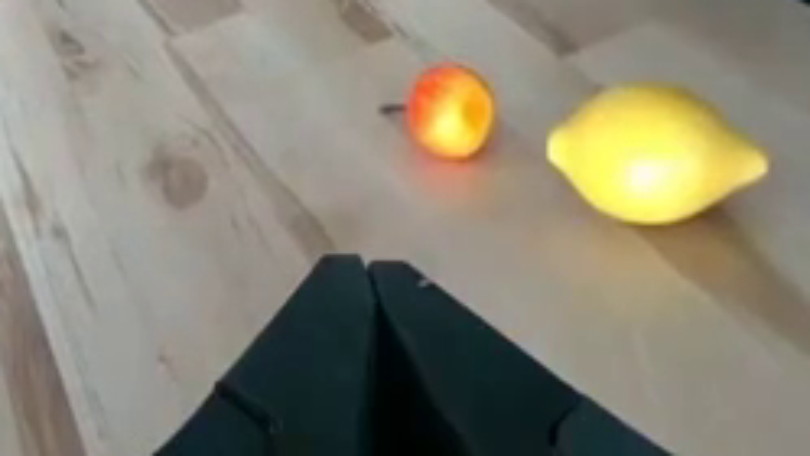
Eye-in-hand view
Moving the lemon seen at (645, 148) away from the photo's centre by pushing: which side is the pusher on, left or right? left
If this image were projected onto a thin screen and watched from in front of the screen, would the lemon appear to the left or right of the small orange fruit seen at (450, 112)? right
